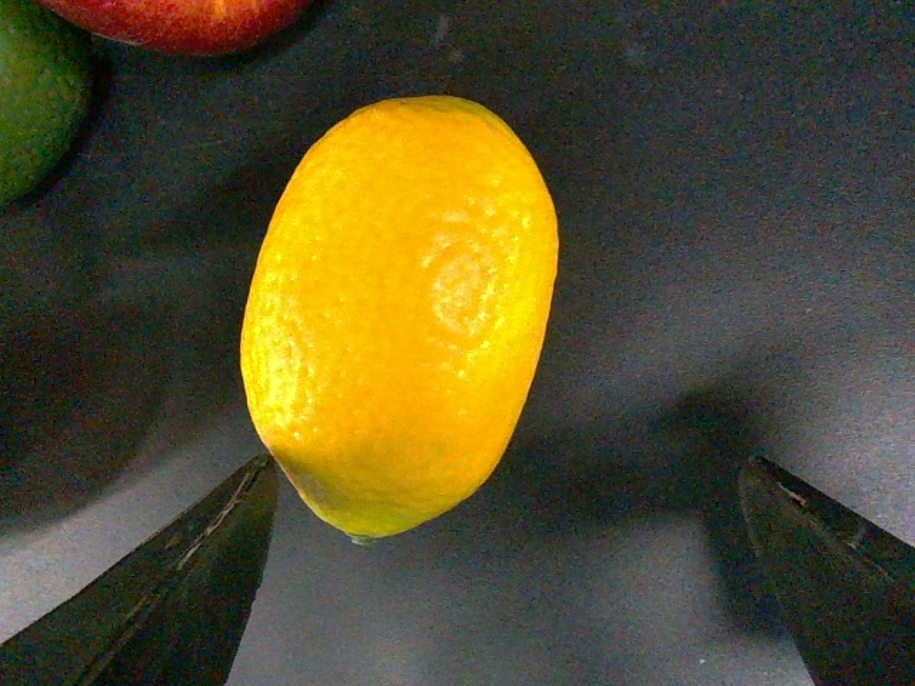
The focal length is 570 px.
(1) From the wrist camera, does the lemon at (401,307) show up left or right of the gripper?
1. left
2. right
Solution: 1
